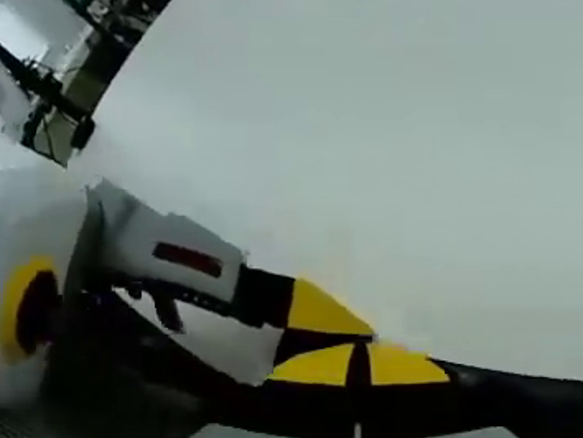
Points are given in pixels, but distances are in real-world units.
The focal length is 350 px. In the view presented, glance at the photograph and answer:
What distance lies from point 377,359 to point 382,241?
0.094 meters

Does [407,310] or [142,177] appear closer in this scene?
[407,310]

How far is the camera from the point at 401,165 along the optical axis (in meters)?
0.187

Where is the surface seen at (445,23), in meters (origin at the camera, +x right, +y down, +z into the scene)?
(0.107, -0.140, 0.203)

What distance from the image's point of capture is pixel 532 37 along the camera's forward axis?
16.1 centimetres

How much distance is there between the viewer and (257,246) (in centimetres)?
22.5

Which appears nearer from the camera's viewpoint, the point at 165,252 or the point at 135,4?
the point at 165,252

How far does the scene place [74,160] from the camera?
55.9cm

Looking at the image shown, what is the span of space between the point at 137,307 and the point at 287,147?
188 millimetres

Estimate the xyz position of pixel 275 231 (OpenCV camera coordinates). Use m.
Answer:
(-0.010, 0.008, 0.220)

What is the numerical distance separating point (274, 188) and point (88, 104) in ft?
6.280

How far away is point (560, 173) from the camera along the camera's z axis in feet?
0.435

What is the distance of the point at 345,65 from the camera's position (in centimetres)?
24.3

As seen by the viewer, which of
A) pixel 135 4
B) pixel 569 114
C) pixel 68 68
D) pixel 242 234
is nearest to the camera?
pixel 569 114

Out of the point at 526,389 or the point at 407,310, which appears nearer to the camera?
the point at 526,389

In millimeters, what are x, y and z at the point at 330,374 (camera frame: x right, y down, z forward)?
(9, 41, 86)

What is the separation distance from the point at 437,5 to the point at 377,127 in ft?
0.401

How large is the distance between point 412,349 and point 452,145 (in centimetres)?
11.0

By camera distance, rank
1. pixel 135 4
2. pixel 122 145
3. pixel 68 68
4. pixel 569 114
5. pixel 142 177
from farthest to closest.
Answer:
1. pixel 135 4
2. pixel 68 68
3. pixel 122 145
4. pixel 142 177
5. pixel 569 114

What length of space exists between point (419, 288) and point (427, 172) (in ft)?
0.209

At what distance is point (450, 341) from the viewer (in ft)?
0.461

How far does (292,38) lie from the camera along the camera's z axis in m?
0.296

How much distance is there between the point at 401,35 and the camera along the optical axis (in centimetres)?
22.3
